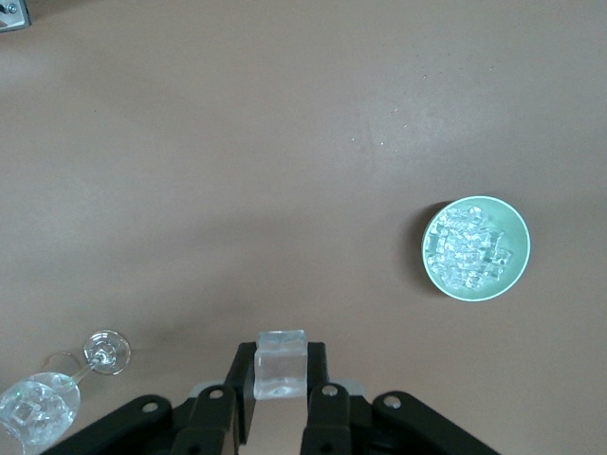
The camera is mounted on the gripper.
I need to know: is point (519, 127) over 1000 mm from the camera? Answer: No.
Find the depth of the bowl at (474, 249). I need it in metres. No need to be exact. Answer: The range from the camera to the bowl at (474, 249) is 0.49 m.
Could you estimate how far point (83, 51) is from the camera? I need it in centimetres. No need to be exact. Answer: The z-distance from the camera to point (83, 51) is 48 cm.
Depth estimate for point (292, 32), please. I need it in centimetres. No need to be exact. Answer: The z-distance from the camera to point (292, 32) is 48 cm.
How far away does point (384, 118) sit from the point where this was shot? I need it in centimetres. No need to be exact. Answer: The distance from the camera to point (384, 118) is 49 cm.
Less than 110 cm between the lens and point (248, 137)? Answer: Yes.
